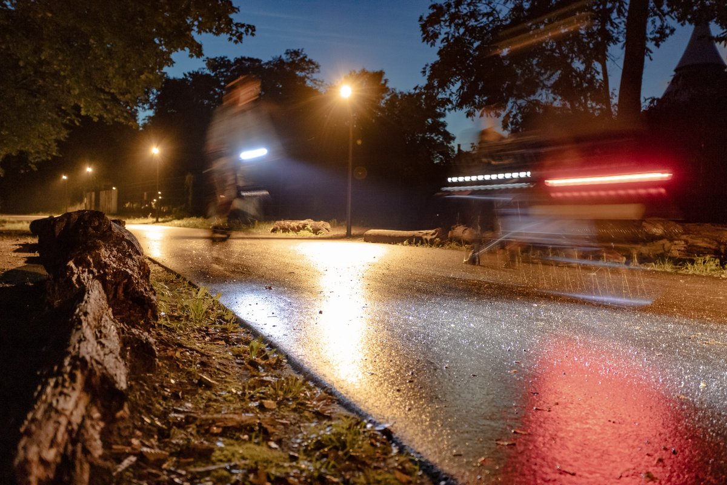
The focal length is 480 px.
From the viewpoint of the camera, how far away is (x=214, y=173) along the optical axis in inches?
1401

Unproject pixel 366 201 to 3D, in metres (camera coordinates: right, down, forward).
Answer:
(0.22, -2.73, 32.09)

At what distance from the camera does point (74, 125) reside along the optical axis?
46750mm

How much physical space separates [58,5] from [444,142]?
25800 millimetres

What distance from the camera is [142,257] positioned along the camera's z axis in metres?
5.15

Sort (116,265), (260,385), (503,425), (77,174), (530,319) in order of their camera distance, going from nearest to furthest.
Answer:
1. (503,425)
2. (260,385)
3. (116,265)
4. (530,319)
5. (77,174)

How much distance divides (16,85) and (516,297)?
15.4m

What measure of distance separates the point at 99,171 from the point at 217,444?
5481 centimetres

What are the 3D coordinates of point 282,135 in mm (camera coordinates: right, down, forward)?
(-5331, -7049, 31641)

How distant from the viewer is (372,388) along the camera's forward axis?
341 cm

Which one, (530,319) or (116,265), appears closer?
(116,265)

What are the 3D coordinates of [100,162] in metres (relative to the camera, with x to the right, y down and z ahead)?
(-26.89, -8.20, 49.03)

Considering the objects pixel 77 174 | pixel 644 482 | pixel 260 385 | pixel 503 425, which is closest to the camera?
pixel 644 482

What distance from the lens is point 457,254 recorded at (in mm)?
12430

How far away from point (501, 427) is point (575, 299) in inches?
177

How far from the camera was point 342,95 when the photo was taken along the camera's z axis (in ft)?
61.7

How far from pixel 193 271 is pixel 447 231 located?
10.2 metres

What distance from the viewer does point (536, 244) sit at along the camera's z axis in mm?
11672

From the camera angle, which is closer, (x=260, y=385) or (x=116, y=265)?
(x=260, y=385)

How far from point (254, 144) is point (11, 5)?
2163 centimetres

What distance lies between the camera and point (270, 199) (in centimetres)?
3075

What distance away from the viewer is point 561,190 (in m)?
11.8

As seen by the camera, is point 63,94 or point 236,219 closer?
point 63,94
